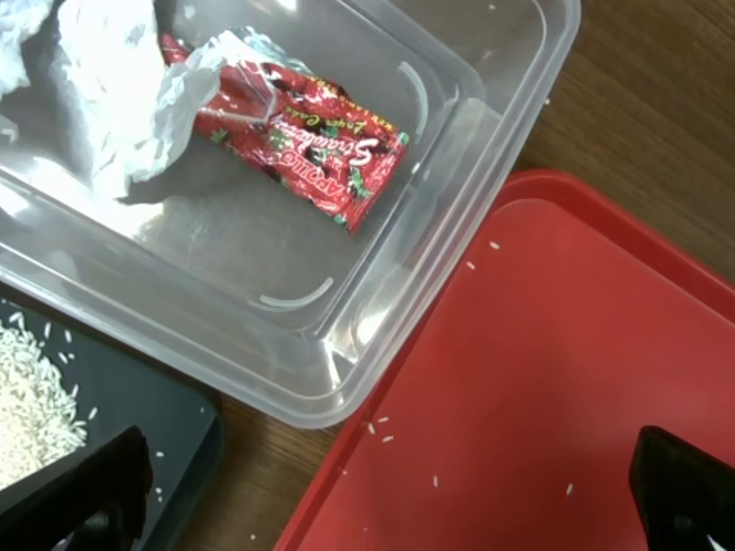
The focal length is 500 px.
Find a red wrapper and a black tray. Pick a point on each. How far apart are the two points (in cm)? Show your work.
Red wrapper: pixel (282, 117), depth: about 23.3 cm
Black tray: pixel (140, 397), depth: about 25.1 cm
Difference in the image plane: about 15.6 cm
Depth difference = 25.1 - 23.3 = 1.8 cm
Total distance = sqrt(difference in the image plane^2 + depth difference^2) = sqrt(15.6^2 + 1.8^2) = 15.7 cm
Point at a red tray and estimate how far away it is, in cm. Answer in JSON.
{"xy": [585, 339], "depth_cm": 29.3}
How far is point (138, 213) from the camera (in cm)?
24.5
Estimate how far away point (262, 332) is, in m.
0.259
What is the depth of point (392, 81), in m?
0.260
